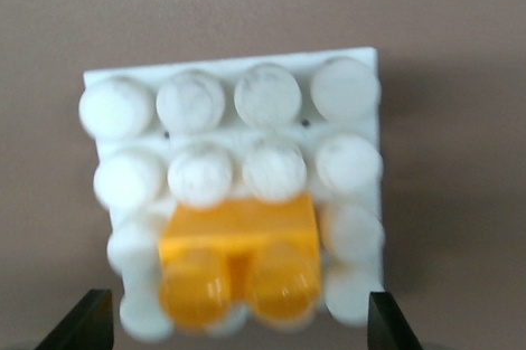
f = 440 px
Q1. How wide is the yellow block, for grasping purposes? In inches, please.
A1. ~2.3in

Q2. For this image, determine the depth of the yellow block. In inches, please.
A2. ~6.6in

